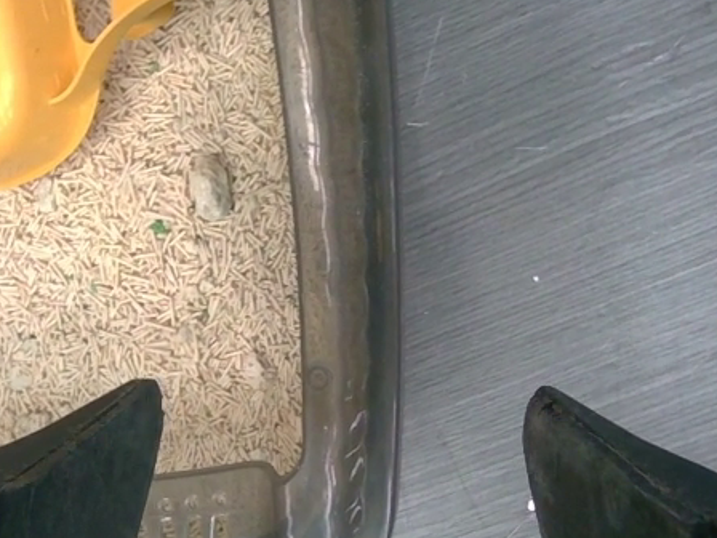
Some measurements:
Query: Checking: how far is the spot at (272,316) from my camera right now? Reply in plain English.
Result: The spot at (272,316) appears at a camera distance of 284 mm.
Query: Checking: how far is the spot at (13,505) from my camera right now? Reply in plain English.
Result: The spot at (13,505) appears at a camera distance of 80 mm.
Query: Checking: how far is the spot at (322,215) from my camera right now? Reply in plain English.
Result: The spot at (322,215) appears at a camera distance of 206 mm.
